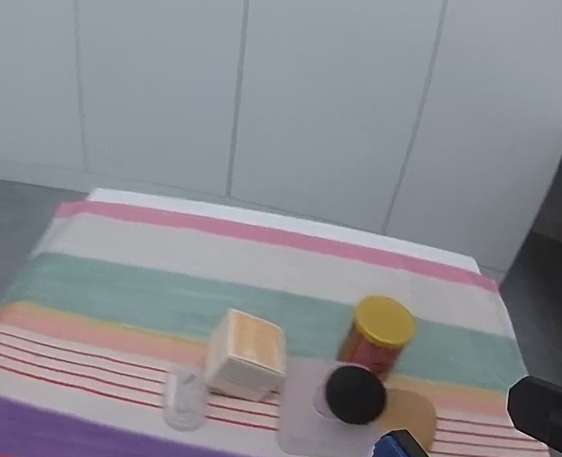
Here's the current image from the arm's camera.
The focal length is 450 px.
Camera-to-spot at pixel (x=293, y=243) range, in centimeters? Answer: 54.3 cm
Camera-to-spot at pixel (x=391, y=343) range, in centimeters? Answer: 35.4 cm
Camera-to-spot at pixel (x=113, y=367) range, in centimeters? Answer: 34.6 cm
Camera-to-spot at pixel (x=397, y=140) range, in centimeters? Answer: 115.0 cm
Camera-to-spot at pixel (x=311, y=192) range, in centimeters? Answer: 127.6 cm
